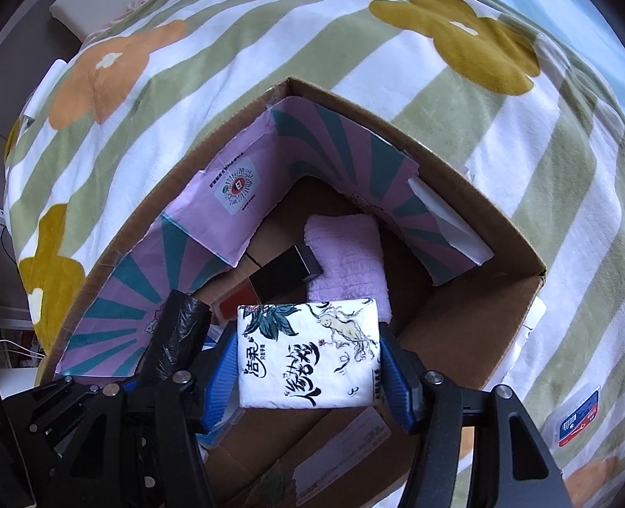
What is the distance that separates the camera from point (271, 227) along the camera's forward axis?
0.634 ft

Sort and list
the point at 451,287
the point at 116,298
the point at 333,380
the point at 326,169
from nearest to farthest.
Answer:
the point at 333,380
the point at 116,298
the point at 451,287
the point at 326,169

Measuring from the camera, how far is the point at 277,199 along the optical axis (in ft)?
0.613

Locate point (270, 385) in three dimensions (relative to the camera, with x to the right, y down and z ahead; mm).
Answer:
(-18, 55, 95)

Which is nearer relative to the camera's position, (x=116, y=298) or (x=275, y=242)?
(x=116, y=298)

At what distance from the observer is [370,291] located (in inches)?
5.61

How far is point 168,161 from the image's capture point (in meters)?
0.214

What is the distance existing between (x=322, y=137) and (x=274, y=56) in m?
0.181

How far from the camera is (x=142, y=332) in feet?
0.518

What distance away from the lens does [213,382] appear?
74 mm

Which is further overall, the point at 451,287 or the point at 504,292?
the point at 451,287

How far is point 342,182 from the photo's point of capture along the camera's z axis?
17.5 centimetres

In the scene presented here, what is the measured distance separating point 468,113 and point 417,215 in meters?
0.157

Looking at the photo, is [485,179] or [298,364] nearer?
[298,364]

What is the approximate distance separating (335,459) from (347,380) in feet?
0.184

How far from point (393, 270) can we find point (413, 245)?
2.4 cm

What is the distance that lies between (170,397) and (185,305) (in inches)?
3.44

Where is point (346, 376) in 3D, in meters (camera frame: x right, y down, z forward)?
(0.014, 0.049, 0.094)

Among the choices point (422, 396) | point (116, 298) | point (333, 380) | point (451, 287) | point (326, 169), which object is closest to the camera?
point (422, 396)

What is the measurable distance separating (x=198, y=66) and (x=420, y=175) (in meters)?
0.304

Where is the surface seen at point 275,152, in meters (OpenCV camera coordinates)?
(-0.023, -0.064, 0.151)

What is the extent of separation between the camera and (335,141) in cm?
13.5

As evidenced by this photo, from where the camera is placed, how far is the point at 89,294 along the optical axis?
9.9 cm
